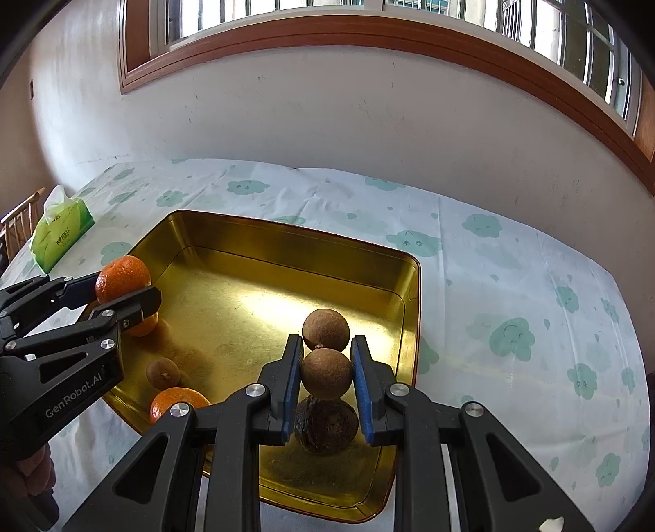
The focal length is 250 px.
> What's the depth of pixel (475, 308) in this frame in cm?
around 20.8 cm
> Which is the more faraway one, pixel (440, 412) or pixel (376, 154)?
pixel (376, 154)
> What is the depth value of pixel (509, 413) in cm?
around 13.8 cm
> Determine the distance from pixel (302, 142) to pixel (440, 412). Use cm.
around 52.7 cm
> Am I right that pixel (287, 481) is closer to the camera than pixel (138, 172), or not? Return a boolean.
true
> Compute the depth of pixel (302, 142) in camera coordinates. Use cm.
around 47.2 cm
> Between pixel (475, 308) and pixel (287, 481), how far is it in cm?
around 21.2 cm
